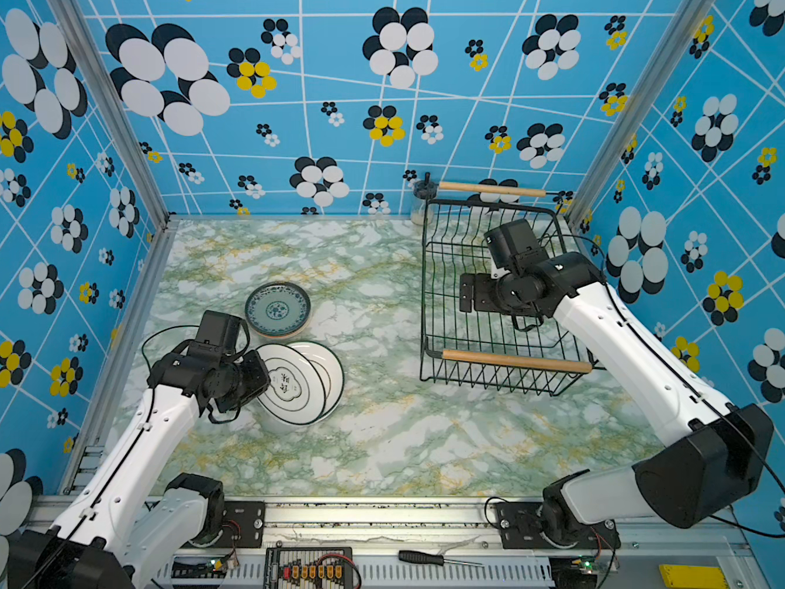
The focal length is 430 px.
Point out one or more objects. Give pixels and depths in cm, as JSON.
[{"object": "black screwdriver", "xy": [429, 558], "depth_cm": 71.4}, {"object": "glass jar with black lid", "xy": [424, 190], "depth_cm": 115.6}, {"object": "yellow box", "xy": [674, 577], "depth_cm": 69.6}, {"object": "black terminal board", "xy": [299, 567], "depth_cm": 69.8}, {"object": "wooden rack handle", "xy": [484, 188], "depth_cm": 101.5}]
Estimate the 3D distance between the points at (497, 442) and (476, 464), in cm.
6.2
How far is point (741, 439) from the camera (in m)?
0.404
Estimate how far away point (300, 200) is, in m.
1.231
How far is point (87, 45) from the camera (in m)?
0.868
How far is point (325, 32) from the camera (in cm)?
88.4
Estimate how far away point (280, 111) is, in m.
1.021
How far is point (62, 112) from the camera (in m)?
0.841
